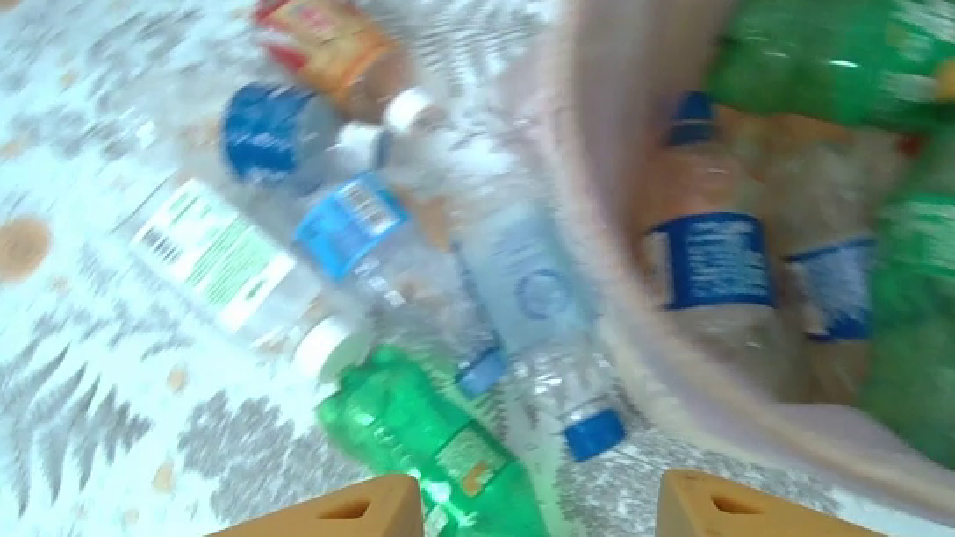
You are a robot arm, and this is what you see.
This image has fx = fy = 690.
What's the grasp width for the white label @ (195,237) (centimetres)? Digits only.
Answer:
5.0
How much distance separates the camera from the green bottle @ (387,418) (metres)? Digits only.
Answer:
0.354
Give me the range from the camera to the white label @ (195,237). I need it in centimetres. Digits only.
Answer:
40.8
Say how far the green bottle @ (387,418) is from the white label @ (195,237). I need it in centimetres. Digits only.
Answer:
16.6
